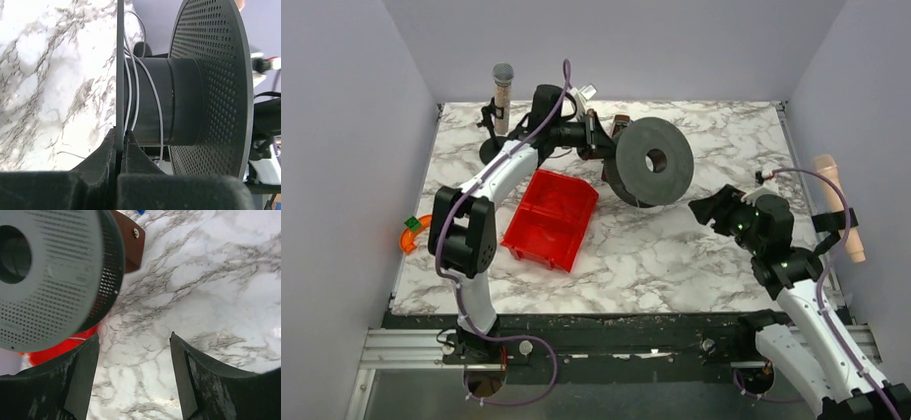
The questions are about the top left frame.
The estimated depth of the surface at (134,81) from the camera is 15.5 cm.
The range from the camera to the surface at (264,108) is 38.3 cm.
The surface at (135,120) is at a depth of 15.3 cm.
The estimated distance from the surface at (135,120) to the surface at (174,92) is 3.5 cm.
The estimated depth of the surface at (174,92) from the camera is 15.8 cm.
